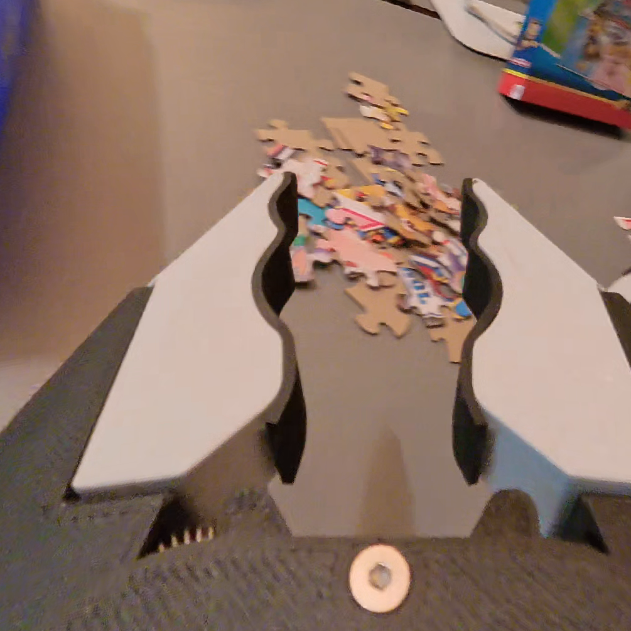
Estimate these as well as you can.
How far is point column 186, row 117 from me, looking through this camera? Approx. 0.312 m.
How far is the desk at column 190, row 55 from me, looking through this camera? Approx. 0.348 m.
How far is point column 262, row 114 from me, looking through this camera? Approx. 0.335 m.
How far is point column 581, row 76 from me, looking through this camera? Approx. 0.438 m.
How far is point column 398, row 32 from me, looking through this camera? Approx. 0.480 m.
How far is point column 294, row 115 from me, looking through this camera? Approx. 0.346 m.
